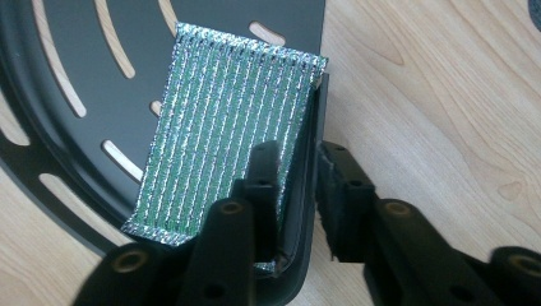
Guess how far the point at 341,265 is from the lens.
17.5 centimeters
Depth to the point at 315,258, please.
17.5 centimeters
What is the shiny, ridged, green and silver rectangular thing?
It looks like a scrubbing sponge or scouring pad.
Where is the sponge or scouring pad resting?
It is resting in the dark slotted rack.
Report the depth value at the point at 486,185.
17.4 centimeters
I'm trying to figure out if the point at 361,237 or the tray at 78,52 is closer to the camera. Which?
the point at 361,237
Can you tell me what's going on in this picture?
A black robotic gripper is reaching toward a shiny green and silver scrubbing pad in a dark slotted rack on a wood-grain surface.
